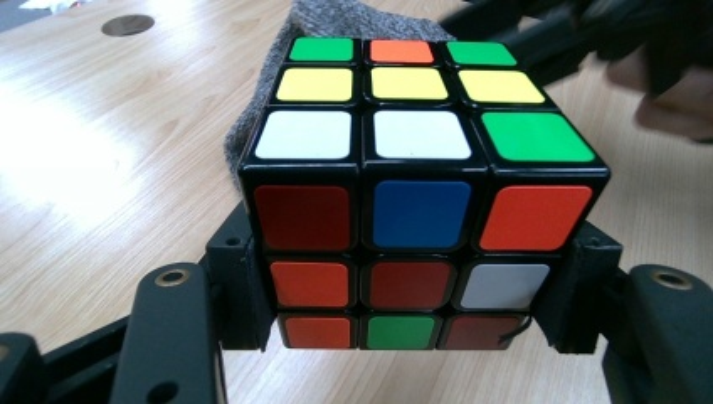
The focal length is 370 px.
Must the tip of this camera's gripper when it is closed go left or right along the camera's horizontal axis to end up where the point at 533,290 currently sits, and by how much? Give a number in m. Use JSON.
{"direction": "right", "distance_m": 0.030}

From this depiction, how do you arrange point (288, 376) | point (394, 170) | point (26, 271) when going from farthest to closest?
point (26, 271), point (288, 376), point (394, 170)

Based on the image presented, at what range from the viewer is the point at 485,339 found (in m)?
0.09

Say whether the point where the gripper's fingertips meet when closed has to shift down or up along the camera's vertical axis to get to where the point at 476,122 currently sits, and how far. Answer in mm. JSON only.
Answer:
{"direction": "up", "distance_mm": 23}

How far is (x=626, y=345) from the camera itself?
0.217 ft

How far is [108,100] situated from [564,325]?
0.33 m

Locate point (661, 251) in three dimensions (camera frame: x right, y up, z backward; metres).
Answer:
(0.171, -0.028, -0.203)

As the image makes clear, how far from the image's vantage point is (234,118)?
0.883ft

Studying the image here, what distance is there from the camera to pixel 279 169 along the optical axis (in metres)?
0.06

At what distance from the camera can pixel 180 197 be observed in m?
0.22

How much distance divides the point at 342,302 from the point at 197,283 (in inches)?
1.26

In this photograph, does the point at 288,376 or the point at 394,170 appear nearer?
the point at 394,170

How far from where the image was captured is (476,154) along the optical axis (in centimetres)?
6.3

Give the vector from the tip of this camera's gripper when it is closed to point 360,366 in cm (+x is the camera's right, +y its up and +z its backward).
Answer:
(-0.8, -6.4, -4.6)

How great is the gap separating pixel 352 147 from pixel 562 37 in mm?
107

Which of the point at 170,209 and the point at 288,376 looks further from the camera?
the point at 170,209

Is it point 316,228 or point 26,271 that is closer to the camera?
point 316,228

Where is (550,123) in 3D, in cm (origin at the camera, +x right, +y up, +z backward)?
(3.7, 1.5, -7.0)

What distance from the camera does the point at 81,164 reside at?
9.28 inches

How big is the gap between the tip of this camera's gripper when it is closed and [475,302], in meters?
0.04

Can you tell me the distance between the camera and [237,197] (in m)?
0.22

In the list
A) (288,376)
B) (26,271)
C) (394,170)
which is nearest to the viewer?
(394,170)

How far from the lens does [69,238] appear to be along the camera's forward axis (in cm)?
19.8

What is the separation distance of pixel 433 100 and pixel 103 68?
34.5 cm

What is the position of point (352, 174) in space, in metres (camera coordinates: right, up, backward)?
(-0.001, 0.005, -0.061)

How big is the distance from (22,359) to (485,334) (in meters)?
0.09

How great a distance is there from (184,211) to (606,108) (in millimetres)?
320
